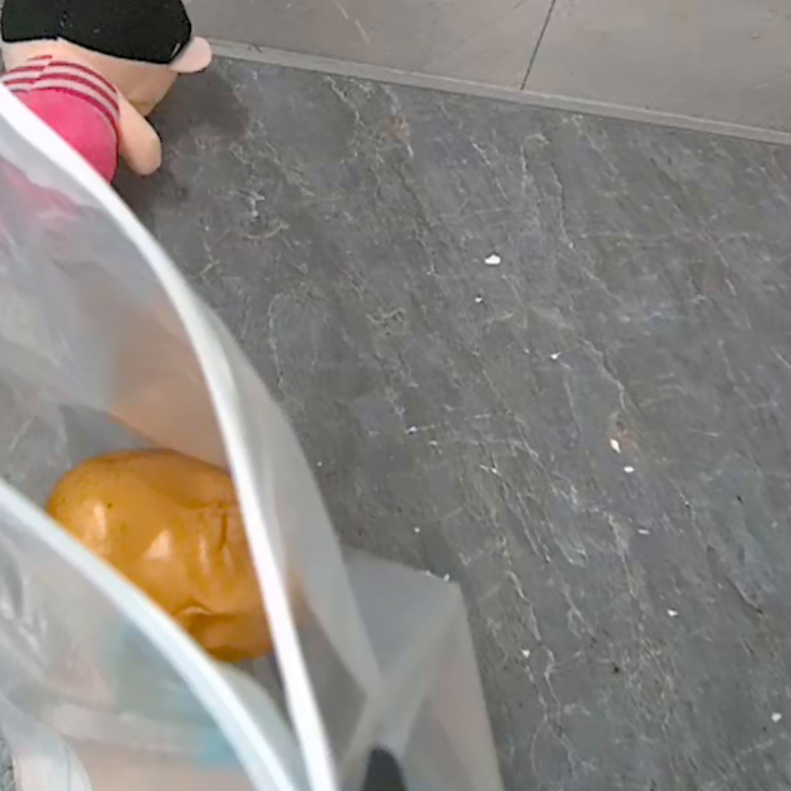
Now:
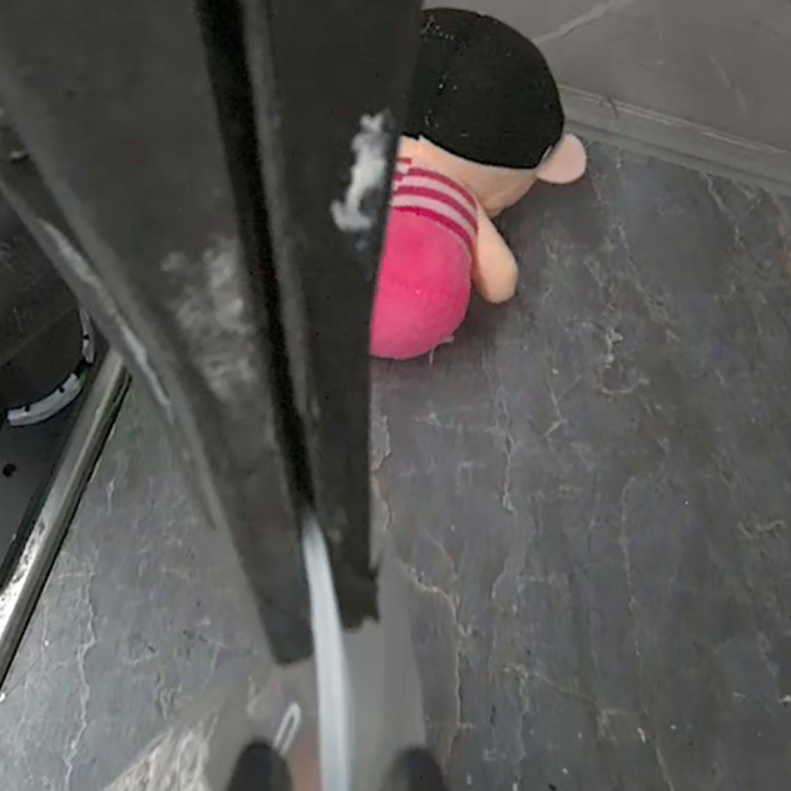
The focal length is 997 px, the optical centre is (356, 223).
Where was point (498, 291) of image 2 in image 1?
[144, 161]
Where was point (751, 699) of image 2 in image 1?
[383, 435]
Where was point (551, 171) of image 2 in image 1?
[184, 63]
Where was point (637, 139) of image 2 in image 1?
[274, 60]
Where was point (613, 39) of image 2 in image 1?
out of view
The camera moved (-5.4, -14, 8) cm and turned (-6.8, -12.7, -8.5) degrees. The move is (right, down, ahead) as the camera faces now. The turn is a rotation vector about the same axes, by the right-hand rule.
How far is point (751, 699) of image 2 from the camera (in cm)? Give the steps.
In image 1: (383, 435)
Lens distortion: small, but non-square pixels can throw off triangulation
Depth ≈ 42.5 cm
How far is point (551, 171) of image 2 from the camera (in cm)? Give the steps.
In image 1: (184, 63)
Lens distortion: small, but non-square pixels can throw off triangulation
Depth ≈ 51.4 cm
